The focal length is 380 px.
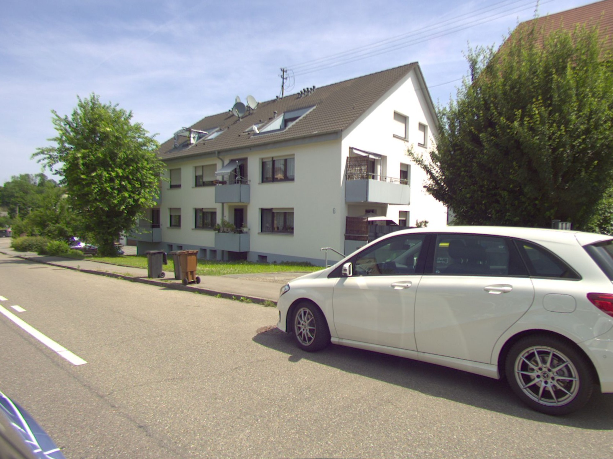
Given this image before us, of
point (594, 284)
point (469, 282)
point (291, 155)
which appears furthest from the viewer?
point (291, 155)

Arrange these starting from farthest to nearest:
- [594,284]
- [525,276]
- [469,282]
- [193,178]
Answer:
[193,178], [469,282], [525,276], [594,284]

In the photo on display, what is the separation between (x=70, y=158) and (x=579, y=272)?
80.8ft

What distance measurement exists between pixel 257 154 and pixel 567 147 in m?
16.1

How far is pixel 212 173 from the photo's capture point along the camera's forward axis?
2420 cm

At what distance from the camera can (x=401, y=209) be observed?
2138 centimetres

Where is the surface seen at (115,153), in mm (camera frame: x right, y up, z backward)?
(-10862, 4224, -22263)

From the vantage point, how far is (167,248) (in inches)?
1087

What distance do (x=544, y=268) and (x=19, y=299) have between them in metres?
11.8

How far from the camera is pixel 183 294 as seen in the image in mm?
10605

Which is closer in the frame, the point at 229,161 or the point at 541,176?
the point at 541,176

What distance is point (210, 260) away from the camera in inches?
951

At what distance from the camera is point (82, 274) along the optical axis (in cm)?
1692

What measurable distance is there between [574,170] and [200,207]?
21.1m

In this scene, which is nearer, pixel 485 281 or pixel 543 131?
pixel 485 281

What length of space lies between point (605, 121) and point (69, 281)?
1664 centimetres

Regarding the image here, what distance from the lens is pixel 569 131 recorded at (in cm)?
658

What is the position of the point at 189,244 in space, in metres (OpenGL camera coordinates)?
(-7.72, -0.94, -25.57)

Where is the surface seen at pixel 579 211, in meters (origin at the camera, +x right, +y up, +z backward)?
(5.62, 0.35, -7.62)

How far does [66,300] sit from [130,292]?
1.80m

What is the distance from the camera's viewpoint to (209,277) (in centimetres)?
1284

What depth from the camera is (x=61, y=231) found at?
28521 mm

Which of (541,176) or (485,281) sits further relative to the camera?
(541,176)
